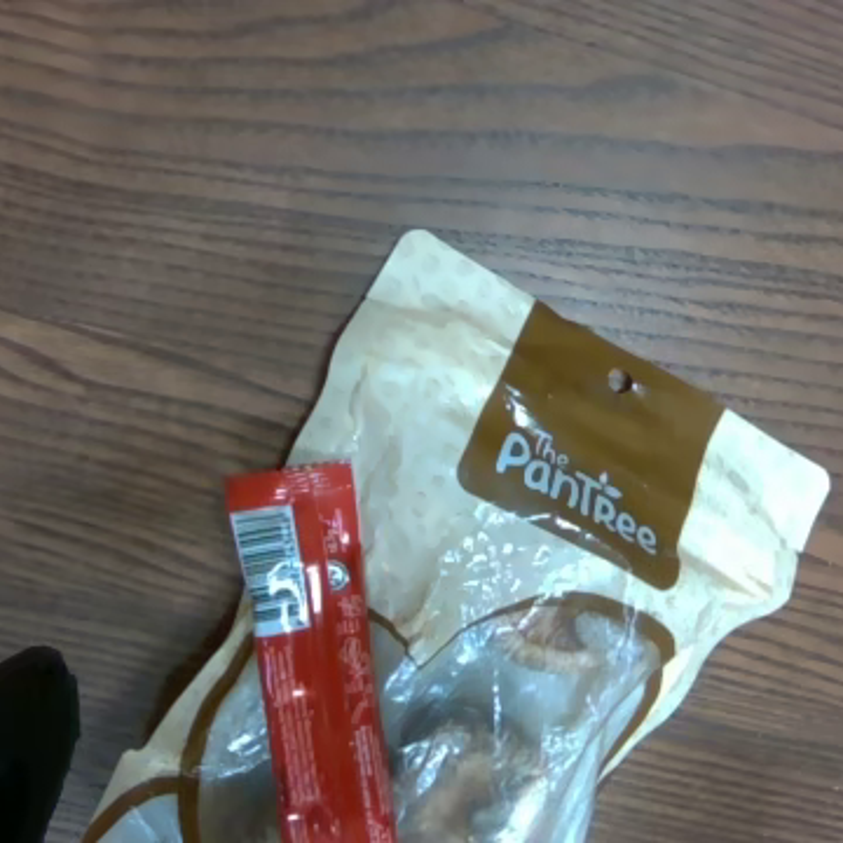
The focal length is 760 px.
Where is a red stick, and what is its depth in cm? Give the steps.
Location: (307, 668)
Edges: (258, 664), (369, 651)
Span in pixels = sqrt((369 - 258)^2 + (664 - 651)^2) = 112 px
Physical span: about 2.8 cm
Depth = focal length * physical span / span in pixels = 760 * 2.8 / 112 = 19.0 cm
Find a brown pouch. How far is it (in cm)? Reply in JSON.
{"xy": [593, 490], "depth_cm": 21.0}
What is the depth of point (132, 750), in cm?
19.7
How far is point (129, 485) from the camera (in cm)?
21.5
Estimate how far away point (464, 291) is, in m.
0.22
